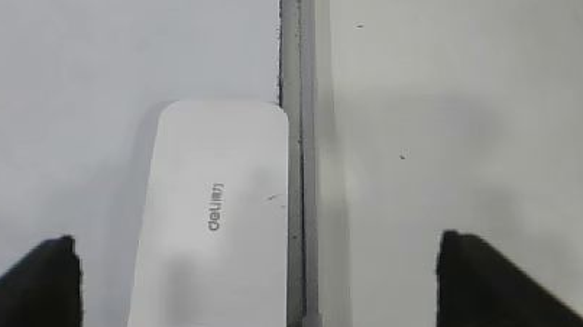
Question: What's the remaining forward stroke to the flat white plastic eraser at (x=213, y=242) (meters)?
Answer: 0.142

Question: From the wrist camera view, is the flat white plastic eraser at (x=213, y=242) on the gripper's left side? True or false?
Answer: True

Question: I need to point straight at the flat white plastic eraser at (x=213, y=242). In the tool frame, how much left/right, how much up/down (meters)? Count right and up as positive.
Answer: [-0.015, -0.085]

